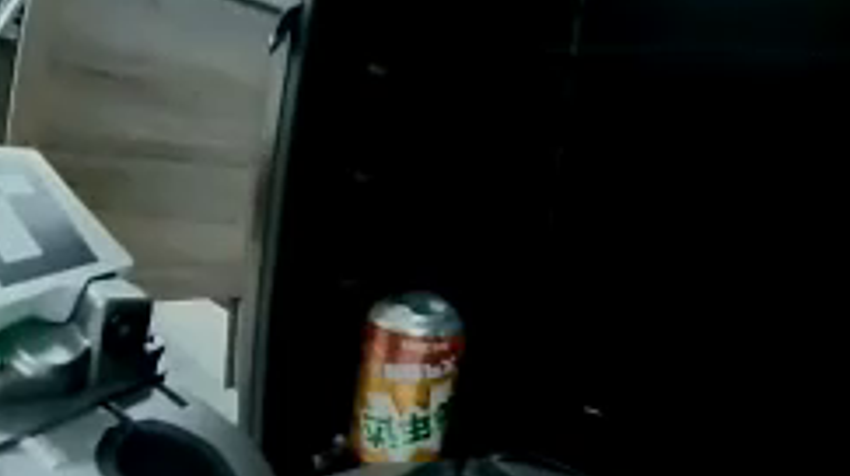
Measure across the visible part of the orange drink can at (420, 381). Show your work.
Physical size ≈ 5.8 cm
Endpoints: (362, 374), (452, 386)
Size in the image = √((452 - 362)² + (386 - 374)²) = 91 px
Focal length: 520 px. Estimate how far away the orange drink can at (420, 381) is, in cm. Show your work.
Depth = focal length × physical size / size in the image = 520 × 5.8 / 91 = 33.1 cm
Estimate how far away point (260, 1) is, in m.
0.96
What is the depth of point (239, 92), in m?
0.96
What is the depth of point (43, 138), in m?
0.68
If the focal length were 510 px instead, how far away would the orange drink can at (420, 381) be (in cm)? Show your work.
Depth = focal length × physical size / size in the image = 510 × 5.8 / 91 = 32.5 cm
